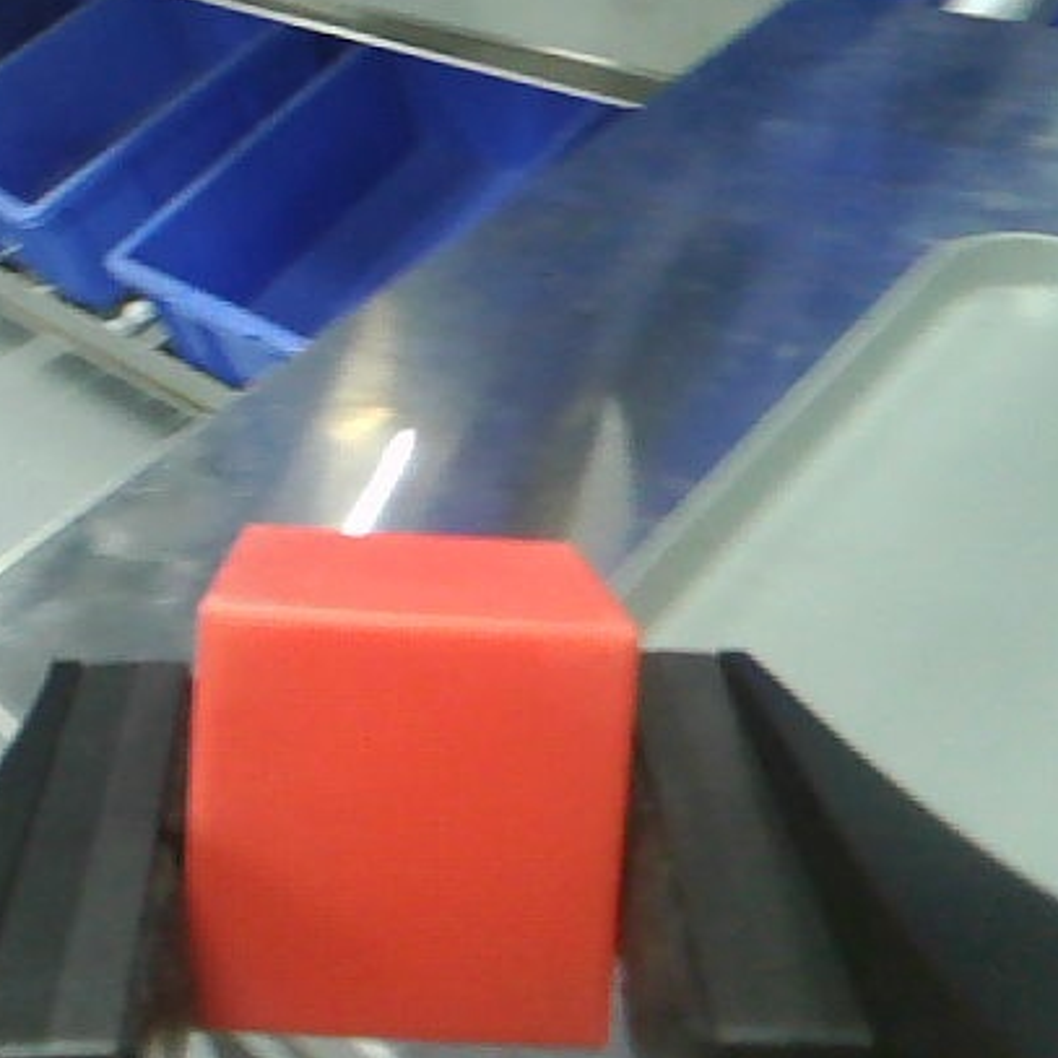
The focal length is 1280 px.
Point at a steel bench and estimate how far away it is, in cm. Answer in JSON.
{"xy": [606, 362], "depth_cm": 45.0}
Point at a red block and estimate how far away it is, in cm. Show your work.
Position in the image: (412, 843)
Edge pixels: (188, 774), (627, 800)
Size in the image = √((627 - 188)² + (800 - 774)²) = 440 px
Actual size ≈ 3.4 cm
Distance from the camera = focal length × actual size / size in the image = 1280 × 3.4 / 440 = 9.9 cm
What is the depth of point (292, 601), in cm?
9.7
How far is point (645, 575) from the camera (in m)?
0.359
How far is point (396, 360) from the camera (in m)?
0.476
